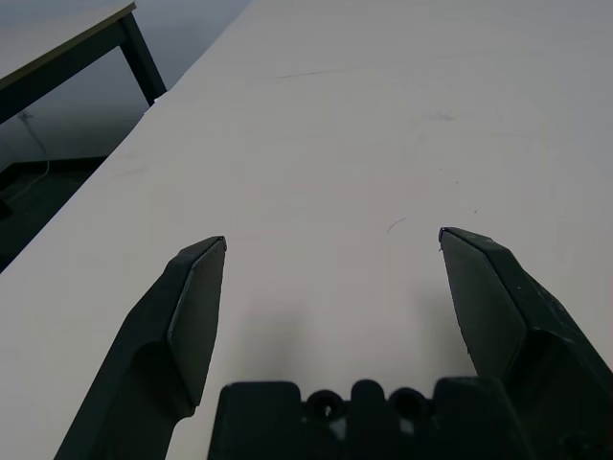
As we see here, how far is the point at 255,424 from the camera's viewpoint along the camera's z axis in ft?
0.196

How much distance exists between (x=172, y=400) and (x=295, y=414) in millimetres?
37

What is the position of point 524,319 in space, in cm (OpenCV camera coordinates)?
(4.5, 1.8, 7.8)

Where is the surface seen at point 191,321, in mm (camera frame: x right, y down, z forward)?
(-28, 21, 91)

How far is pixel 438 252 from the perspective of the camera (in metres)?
0.171

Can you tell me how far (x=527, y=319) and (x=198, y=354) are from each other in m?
0.075

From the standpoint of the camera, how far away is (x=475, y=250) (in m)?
0.102

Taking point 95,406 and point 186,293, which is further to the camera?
point 186,293

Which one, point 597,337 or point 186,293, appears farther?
point 597,337

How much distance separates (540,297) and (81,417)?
94 millimetres

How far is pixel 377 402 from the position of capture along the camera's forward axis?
6.2cm

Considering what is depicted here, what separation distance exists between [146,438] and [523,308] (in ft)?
0.270

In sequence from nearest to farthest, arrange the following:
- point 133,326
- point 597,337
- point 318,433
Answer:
point 318,433 < point 133,326 < point 597,337

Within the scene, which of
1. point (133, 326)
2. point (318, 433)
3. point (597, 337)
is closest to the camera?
point (318, 433)

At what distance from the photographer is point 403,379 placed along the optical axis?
5.25 inches

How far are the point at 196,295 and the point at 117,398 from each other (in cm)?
3.4

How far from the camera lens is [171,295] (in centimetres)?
8.9

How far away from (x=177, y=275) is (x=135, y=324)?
0.017 meters

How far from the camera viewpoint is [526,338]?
76mm

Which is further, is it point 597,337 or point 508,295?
point 597,337

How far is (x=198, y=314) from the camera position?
0.320 ft

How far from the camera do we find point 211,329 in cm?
10.6

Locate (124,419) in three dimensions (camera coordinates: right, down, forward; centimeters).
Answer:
(-3.3, 3.4, 6.8)
